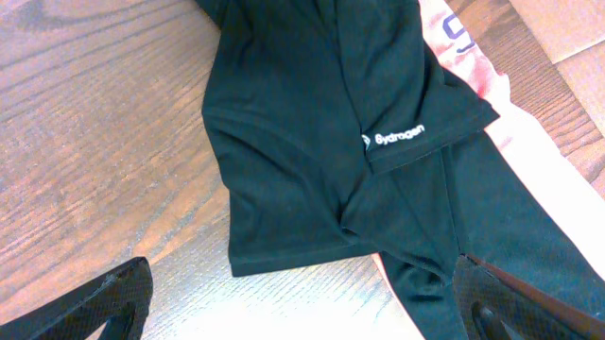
**Question:** hey which is further back, the spot at (148, 126) or the spot at (516, 301)
**Answer:** spot at (148, 126)

**Question:** depth from camera for the spot at (300, 243)
Use inches. Number only.
**Answer:** 11.8

**Question:** what depth is the spot at (233, 68) at
Use inches. Number only.
**Answer:** 12.1

**Question:** How far does the spot at (74, 141) lie from the point of view of this shot (inches)? Number only.
**Answer:** 11.6

**Question:** Q: distance between the spot at (74, 141) and the spot at (300, 243) (inches)? Number only.
**Answer:** 9.5

**Question:** How much distance separates the camera from the spot at (402, 110) (inches)? Number only.
**Answer:** 12.1

